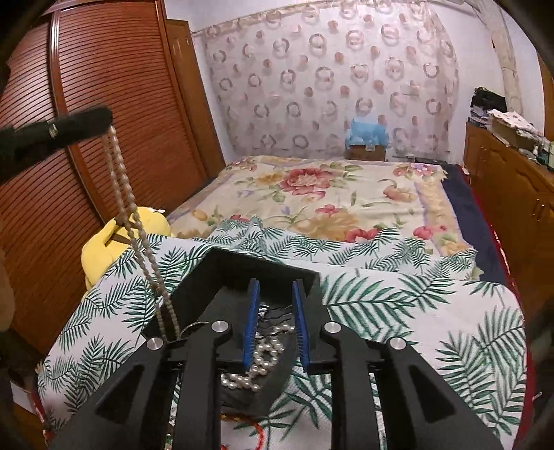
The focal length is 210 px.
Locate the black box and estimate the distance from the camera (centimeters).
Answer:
(242, 273), 22.5 centimeters

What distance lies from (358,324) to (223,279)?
6.35 inches

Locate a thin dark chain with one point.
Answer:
(273,310)

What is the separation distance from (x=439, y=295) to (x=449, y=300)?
0.015m

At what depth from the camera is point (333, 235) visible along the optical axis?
695 mm

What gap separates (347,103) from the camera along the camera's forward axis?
1.516 m

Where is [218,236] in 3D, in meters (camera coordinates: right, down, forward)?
(-0.221, 0.010, 0.798)

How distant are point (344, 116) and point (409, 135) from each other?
60.8cm

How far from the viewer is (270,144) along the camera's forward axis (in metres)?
2.009

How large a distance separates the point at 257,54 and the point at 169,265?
6.589ft

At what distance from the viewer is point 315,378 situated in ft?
0.505

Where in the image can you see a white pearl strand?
(257, 367)

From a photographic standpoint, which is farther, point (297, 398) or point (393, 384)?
point (297, 398)

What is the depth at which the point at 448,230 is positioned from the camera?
1.946 ft

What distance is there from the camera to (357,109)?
4.989ft

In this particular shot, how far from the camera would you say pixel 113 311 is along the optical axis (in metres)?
0.253

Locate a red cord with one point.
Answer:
(256,424)

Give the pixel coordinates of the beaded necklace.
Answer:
(131, 222)

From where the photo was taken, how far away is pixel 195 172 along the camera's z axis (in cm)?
121.9

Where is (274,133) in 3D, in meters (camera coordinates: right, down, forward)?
(-0.019, -0.980, 1.920)

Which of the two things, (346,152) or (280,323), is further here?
(346,152)

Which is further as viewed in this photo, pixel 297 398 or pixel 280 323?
pixel 280 323
